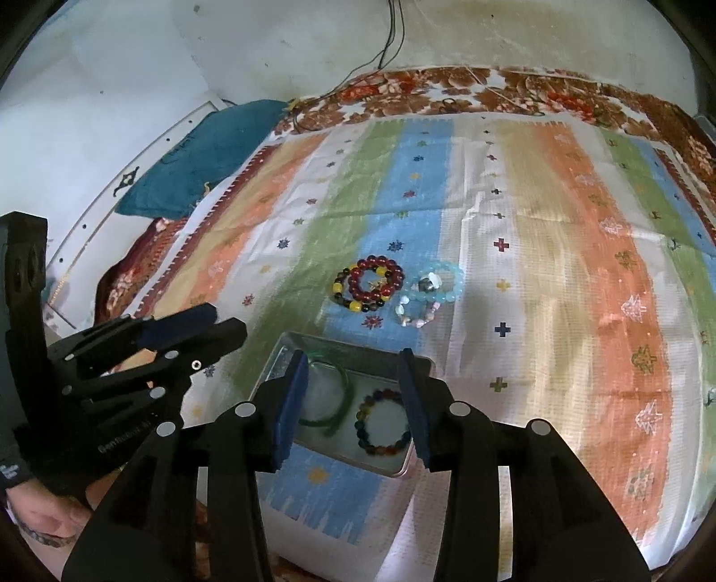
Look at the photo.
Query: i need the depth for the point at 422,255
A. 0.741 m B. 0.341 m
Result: B
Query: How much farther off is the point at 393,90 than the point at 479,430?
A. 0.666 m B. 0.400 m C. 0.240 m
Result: A
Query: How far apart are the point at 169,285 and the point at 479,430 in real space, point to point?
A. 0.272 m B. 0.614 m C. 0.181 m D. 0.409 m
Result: B
